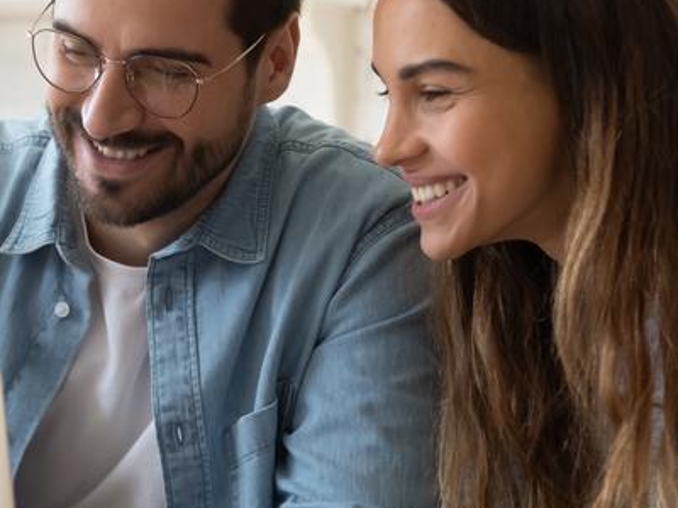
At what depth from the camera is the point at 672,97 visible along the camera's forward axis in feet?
3.99

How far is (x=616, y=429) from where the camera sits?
48.1 inches

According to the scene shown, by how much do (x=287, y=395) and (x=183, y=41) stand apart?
30 centimetres

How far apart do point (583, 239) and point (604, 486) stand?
0.17 metres

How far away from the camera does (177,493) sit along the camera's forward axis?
141 centimetres

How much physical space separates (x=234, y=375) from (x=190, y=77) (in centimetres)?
25

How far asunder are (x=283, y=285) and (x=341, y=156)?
157 mm

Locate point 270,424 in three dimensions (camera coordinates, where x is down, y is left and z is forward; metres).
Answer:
(0.14, 0.06, 1.39)

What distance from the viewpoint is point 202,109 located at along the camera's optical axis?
146 centimetres

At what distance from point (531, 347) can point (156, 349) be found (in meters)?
0.31

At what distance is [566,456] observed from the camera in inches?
52.2

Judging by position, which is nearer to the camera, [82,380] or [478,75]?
[478,75]

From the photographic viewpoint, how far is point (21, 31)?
9.39ft

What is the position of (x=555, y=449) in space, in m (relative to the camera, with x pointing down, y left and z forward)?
(0.15, -0.16, 1.32)

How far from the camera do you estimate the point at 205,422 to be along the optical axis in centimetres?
141

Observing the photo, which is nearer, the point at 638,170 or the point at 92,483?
the point at 638,170

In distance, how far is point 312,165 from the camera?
151 centimetres

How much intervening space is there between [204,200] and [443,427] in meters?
0.33

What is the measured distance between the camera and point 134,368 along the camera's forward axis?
1478 mm

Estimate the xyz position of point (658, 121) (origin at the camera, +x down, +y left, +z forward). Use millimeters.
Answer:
(-93, -223, 1212)

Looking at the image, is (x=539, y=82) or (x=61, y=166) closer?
(x=539, y=82)
